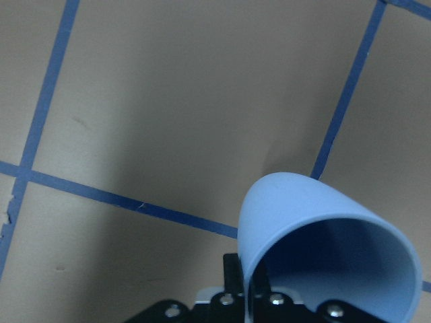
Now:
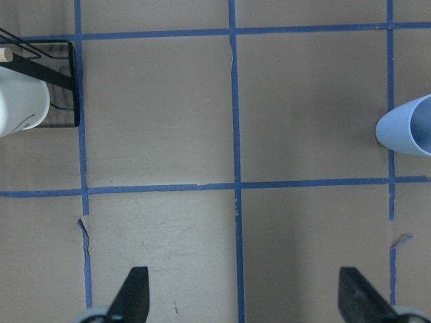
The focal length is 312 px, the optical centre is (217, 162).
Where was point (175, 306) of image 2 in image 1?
out of view
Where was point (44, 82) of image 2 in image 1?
out of view
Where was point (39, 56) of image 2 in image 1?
out of view
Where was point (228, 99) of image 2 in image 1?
[54, 9]
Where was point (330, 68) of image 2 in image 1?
[259, 26]
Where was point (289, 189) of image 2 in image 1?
[117, 210]
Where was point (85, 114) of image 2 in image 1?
out of view
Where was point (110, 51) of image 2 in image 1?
out of view
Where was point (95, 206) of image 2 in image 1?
out of view
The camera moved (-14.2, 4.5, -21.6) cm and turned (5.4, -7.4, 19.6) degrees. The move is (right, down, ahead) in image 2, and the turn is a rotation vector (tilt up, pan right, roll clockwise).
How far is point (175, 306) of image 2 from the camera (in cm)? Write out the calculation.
Match in image 1: out of view, so can't triangulate
Depth by eye ≈ 49.7 cm
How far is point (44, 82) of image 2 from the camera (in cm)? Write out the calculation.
Match in image 1: out of view, so can't triangulate
Depth by eye ≈ 40.6 cm
